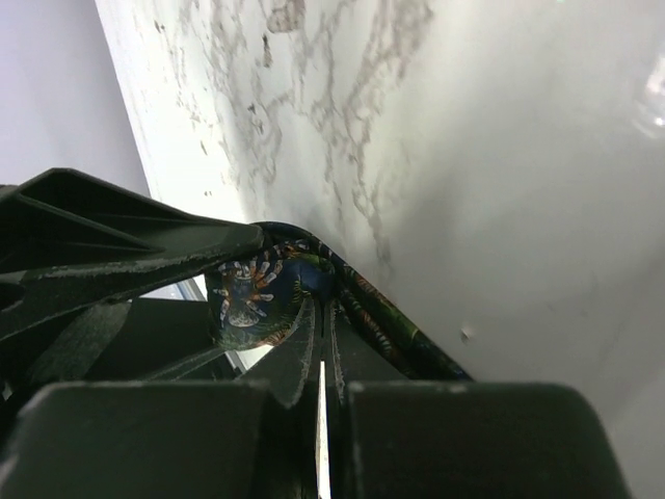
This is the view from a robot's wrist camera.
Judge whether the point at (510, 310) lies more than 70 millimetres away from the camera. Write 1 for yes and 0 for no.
1
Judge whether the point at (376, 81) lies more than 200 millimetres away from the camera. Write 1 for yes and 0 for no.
0
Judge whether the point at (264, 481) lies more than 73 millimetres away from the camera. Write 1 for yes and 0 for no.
0
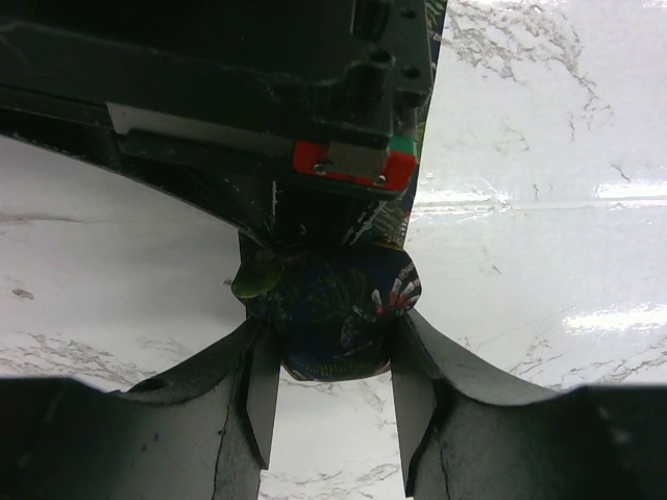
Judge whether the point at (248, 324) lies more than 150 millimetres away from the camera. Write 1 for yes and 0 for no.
0
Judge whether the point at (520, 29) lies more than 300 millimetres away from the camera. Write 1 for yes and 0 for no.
0
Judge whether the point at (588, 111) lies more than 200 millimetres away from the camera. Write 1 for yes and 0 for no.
0
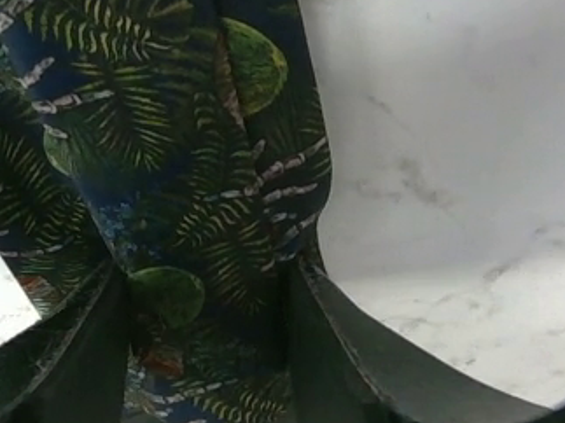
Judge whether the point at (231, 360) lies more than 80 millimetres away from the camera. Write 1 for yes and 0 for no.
1
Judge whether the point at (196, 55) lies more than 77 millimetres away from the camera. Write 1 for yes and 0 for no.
1
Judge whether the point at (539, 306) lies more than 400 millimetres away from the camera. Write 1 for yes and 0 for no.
0
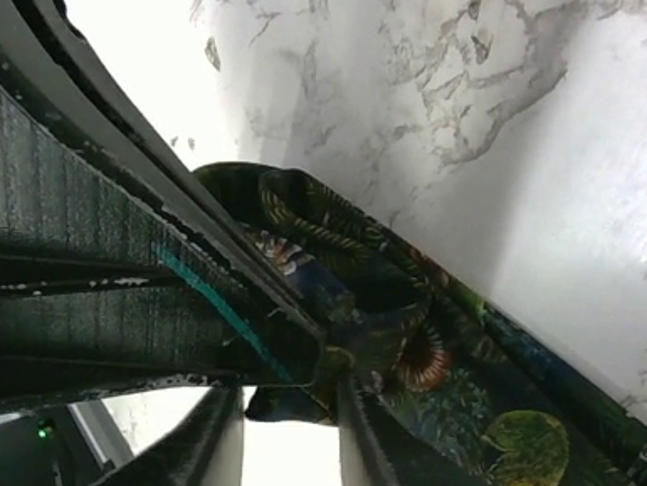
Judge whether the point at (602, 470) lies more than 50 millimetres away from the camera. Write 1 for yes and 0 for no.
1
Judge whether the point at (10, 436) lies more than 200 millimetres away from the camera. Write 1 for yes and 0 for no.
1
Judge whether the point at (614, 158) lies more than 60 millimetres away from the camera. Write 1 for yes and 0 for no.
1
